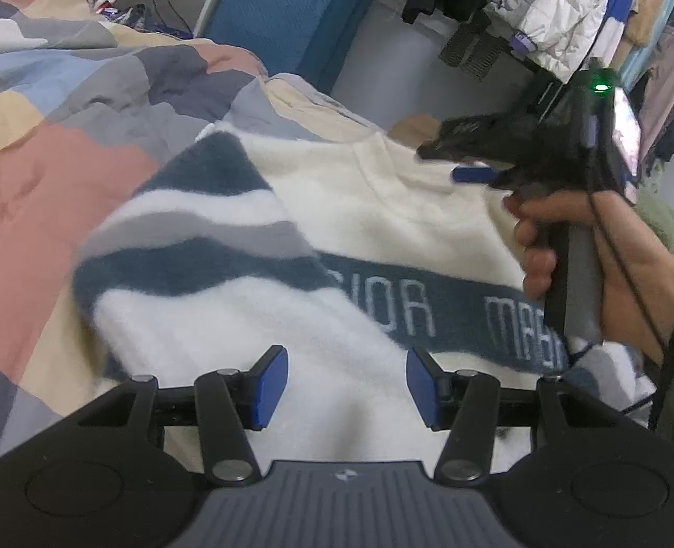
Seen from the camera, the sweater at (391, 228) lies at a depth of 343 millimeters.
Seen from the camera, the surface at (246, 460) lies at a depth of 63 millimeters.
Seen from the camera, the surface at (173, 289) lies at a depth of 184 millimeters.
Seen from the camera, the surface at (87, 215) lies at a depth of 243 millimeters.
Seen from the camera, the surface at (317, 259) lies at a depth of 285 millimeters.
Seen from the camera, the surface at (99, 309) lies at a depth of 156 millimeters.
